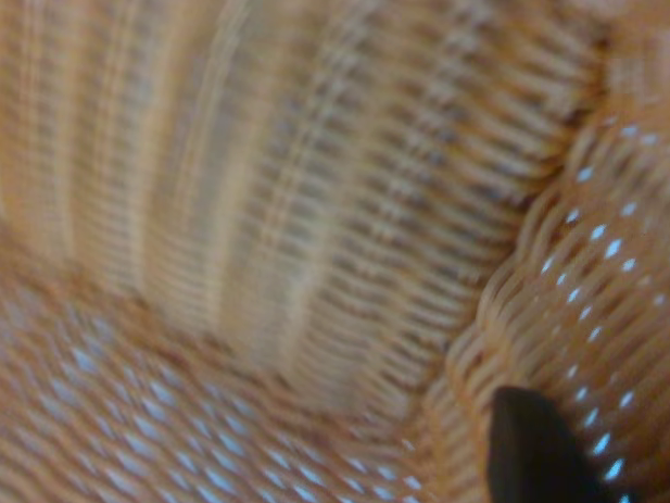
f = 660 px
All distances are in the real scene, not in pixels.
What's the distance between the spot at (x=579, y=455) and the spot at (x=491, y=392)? 2.6 cm
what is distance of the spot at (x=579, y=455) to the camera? 9.7 cm
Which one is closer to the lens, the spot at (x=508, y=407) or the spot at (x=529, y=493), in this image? The spot at (x=529, y=493)
